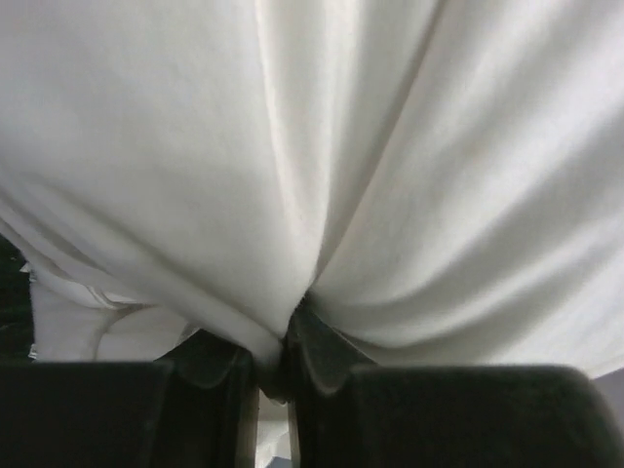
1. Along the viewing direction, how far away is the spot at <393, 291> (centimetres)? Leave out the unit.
12.9
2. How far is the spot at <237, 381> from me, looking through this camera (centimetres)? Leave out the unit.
7.7
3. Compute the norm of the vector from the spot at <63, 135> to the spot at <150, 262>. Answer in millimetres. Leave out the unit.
38
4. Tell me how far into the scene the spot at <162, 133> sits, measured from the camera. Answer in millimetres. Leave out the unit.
101
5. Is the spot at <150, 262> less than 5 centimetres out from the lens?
Nope
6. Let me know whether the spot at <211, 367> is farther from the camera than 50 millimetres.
Yep
